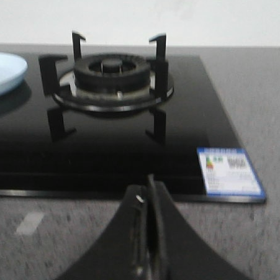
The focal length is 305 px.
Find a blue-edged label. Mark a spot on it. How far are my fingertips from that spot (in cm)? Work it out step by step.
Where the fingertips would meet: pixel (148, 207), depth ≈ 11.7 cm
Blue-edged label: pixel (230, 172), depth ≈ 26.7 cm
Forward = object depth − fingertip depth = 26.7 − 11.7 = 15.0 cm
Right of the fingertips ≈ 7.5 cm
Down from the fingertips ≈ 1.0 cm
Distance = √(forward² + right² + down²) = √(15.0² + 7.5² + 1.0²) = 16.8 cm
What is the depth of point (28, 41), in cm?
70.8
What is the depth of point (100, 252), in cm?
7.1
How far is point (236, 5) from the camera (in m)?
0.659
